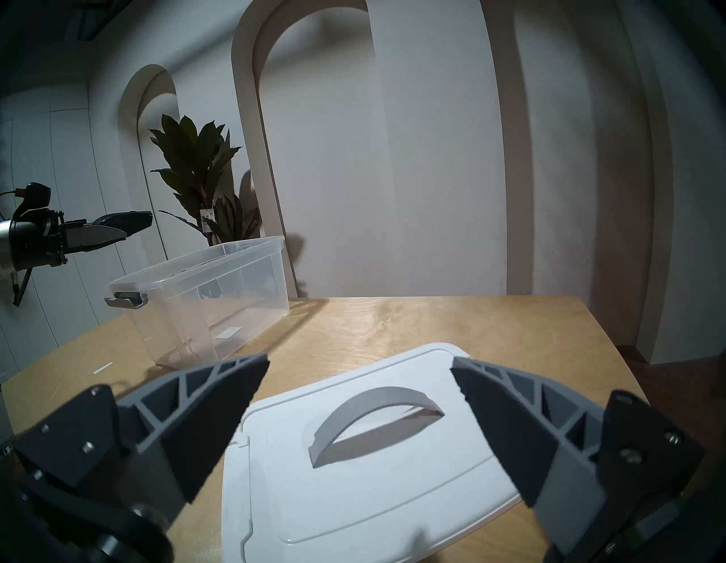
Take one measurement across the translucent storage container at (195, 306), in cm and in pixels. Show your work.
Physical size ~ 26.6 cm
Edges: (137, 328), (284, 280)
Size in the image = sqrt((284 - 137)**2 + (328 - 280)**2) = 155 px
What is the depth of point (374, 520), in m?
0.168
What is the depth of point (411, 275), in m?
1.432
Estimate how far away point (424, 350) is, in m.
0.353
